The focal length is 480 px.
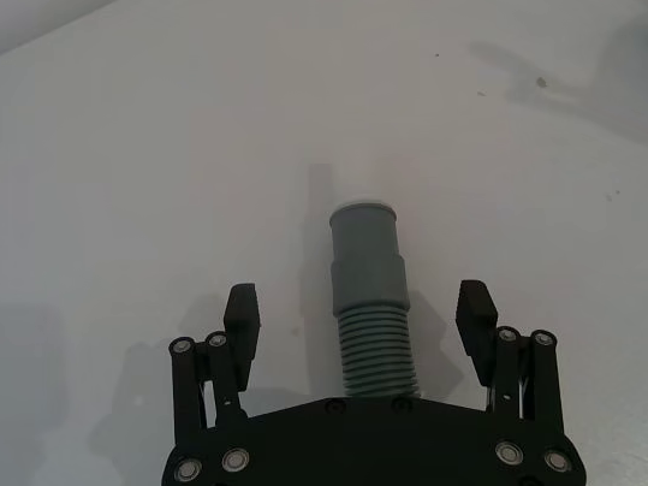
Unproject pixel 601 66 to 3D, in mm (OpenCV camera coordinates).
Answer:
(143, -91, 236)

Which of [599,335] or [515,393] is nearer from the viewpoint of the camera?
[515,393]

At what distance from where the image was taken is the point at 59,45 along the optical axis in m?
0.255

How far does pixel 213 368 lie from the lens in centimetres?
13.9

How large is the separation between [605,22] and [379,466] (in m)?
0.268

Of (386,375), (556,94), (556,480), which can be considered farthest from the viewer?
(556,94)

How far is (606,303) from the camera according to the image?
7.14 inches

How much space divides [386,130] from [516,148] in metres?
0.060

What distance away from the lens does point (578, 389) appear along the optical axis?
6.53 inches

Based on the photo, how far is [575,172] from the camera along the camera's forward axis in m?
0.207

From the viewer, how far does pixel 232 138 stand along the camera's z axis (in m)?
0.229

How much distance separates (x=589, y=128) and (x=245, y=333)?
0.611 ft

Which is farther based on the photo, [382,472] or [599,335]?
[599,335]

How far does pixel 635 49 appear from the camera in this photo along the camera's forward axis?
24.3 centimetres

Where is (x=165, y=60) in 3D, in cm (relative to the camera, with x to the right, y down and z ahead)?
(-8.3, -9.5, 24.9)

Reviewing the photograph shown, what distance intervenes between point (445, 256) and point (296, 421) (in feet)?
0.356

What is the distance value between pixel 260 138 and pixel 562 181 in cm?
14.0

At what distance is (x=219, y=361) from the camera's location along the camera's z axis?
0.463ft

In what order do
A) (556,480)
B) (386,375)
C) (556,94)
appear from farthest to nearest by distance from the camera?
1. (556,94)
2. (386,375)
3. (556,480)

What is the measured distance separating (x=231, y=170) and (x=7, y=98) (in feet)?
0.401

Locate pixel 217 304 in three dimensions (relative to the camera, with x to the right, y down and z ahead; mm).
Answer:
(-44, 25, 197)

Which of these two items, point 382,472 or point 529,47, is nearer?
point 382,472

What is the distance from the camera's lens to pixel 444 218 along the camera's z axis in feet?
0.650
